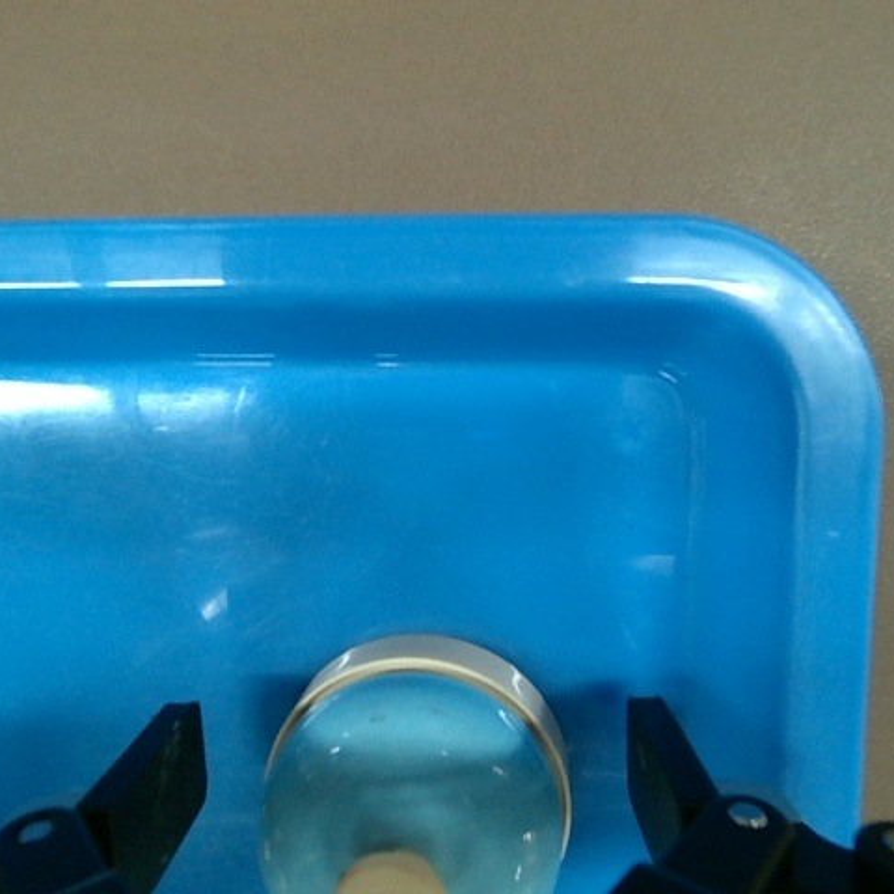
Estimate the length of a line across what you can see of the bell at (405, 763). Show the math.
True span ≈ 5.9 cm
Edge pixels: (269, 763), (567, 763)
Apparent span = 567 - 269 = 298 px
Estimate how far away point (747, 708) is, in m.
0.134
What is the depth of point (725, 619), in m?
0.140
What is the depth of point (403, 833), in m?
0.124
